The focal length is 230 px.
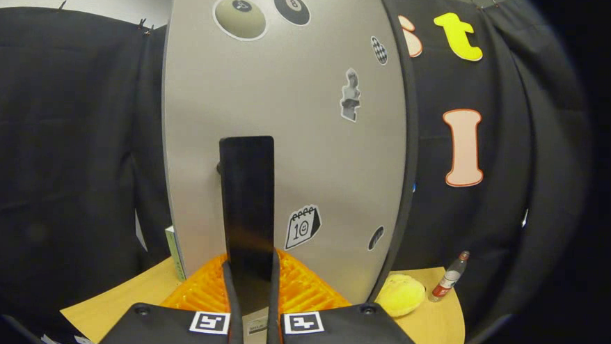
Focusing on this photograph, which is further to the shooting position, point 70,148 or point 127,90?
point 127,90

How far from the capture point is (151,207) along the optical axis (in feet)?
3.190

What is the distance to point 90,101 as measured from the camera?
663mm

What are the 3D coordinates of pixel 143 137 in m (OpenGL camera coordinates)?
(-0.802, 0.195, -0.923)

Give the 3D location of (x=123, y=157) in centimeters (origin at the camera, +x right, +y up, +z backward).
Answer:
(-89.5, 7.7, -87.1)

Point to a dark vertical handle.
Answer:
[247, 201]

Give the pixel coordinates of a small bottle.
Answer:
(449,276)

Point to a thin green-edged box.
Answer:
(175, 250)

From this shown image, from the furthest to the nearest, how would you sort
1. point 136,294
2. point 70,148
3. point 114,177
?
point 114,177
point 70,148
point 136,294

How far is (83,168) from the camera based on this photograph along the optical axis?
2.178 ft

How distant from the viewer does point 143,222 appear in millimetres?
979

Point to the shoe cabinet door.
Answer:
(288, 111)

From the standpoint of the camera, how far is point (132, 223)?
3.026ft

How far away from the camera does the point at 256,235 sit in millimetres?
120

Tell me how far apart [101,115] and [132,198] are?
0.520 meters

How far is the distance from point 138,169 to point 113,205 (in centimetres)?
26.1

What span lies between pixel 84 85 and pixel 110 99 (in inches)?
7.10

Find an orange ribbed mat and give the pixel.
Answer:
(305,292)

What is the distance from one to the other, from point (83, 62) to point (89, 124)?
0.387 metres

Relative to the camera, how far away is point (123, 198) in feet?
2.866

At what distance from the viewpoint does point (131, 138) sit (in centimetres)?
91.0

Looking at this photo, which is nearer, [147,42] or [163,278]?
[163,278]
